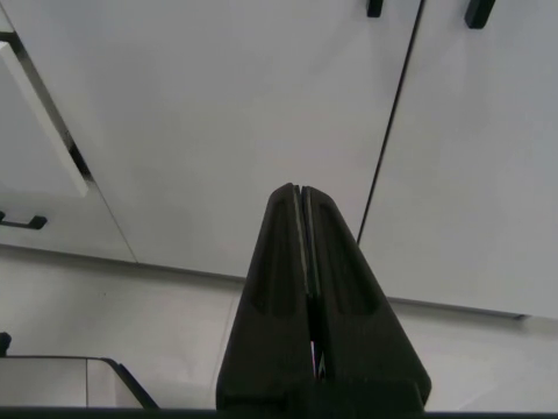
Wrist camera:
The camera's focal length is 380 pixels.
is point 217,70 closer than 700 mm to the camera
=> yes
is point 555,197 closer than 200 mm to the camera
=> no
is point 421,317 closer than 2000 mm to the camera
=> yes
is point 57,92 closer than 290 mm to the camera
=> no
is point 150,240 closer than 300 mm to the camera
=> no
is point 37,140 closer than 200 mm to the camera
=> no
